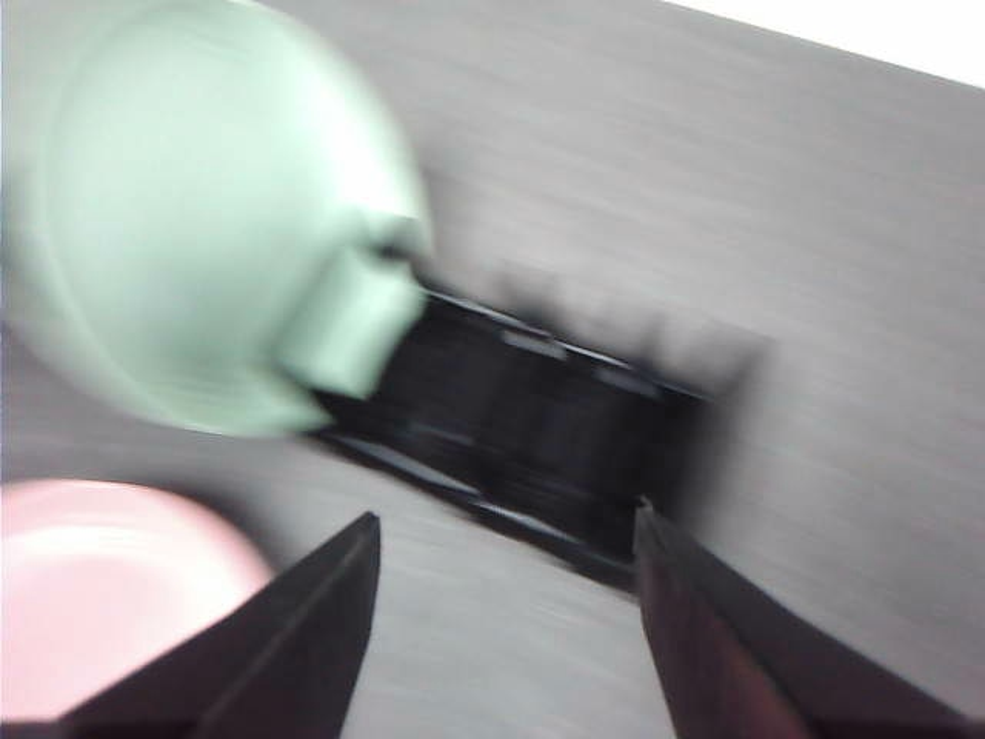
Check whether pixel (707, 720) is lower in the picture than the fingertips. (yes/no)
yes

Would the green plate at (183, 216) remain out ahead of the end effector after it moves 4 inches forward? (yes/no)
yes

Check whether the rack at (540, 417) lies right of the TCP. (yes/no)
yes

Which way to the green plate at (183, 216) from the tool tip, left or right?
left

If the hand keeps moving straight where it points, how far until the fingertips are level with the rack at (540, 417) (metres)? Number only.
0.226

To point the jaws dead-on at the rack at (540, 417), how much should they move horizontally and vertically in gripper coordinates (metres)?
0.019 right, 0.085 down

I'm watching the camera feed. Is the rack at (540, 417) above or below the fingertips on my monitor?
above

